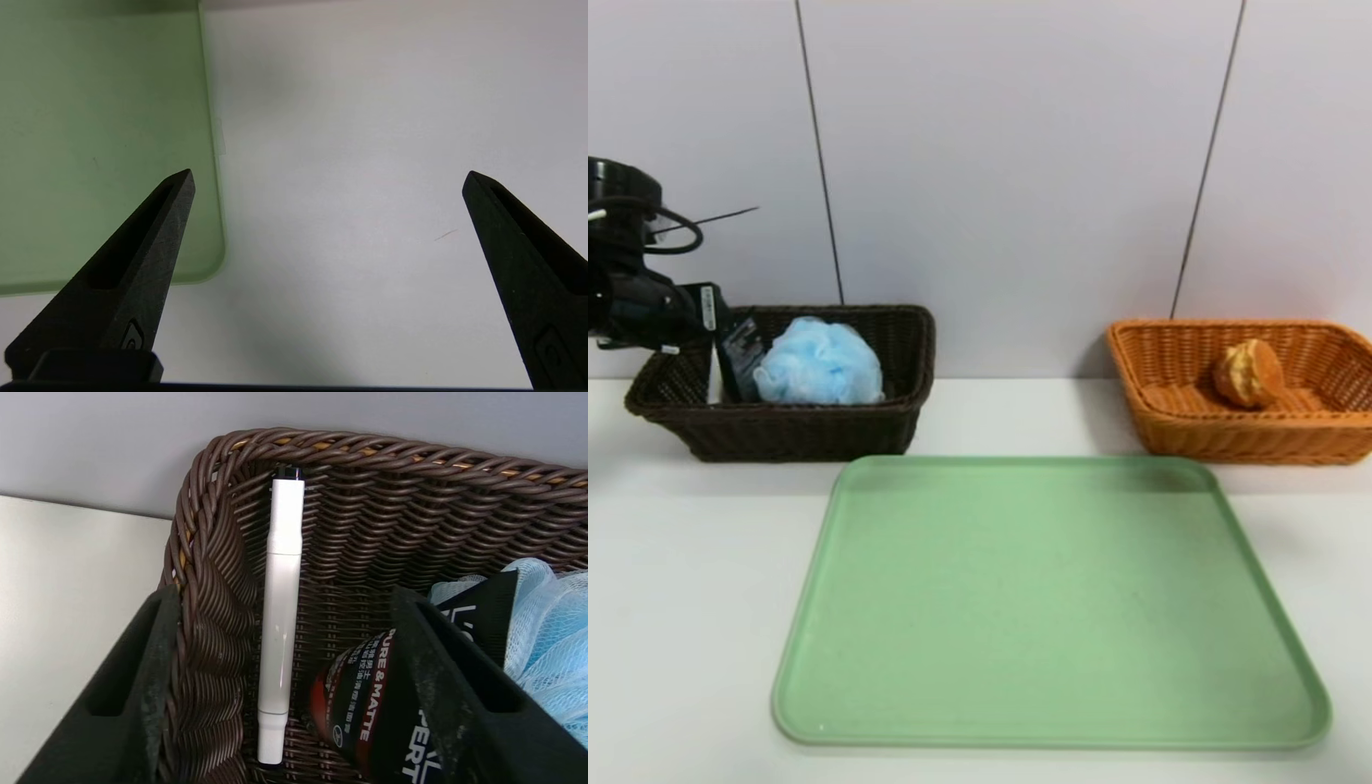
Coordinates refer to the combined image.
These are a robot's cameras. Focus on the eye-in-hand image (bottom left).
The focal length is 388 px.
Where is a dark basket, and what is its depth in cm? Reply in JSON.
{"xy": [351, 458], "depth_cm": 16.2}
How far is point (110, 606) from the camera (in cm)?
25.7
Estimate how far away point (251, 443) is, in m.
0.159
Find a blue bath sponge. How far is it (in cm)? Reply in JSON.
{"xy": [573, 632], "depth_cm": 13.0}
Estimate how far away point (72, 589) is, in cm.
25.9
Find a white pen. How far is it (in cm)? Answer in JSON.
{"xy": [279, 620], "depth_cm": 17.4}
